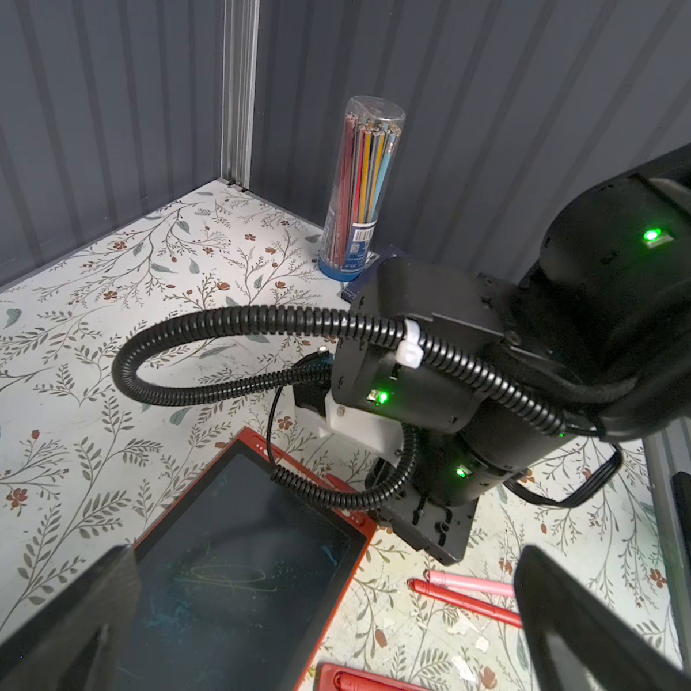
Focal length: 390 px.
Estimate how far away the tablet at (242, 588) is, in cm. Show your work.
Physical size: about 14.5 cm
Edges: (141, 538), (324, 629)
Size in pixels = sqrt((324 - 141)^2 + (629 - 538)^2) = 204 px
Depth = focal length * physical size / size in pixels = 390 * 14.5 / 204 = 27.7 cm
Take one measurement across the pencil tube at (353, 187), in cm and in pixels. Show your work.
Physical size: about 6.1 cm
Edges: (333, 182), (382, 195)
Size in pixels = sqrt((382 - 333)^2 + (195 - 182)^2) = 51 px
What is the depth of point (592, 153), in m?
0.479
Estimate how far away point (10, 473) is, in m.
0.297
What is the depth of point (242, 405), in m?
0.381
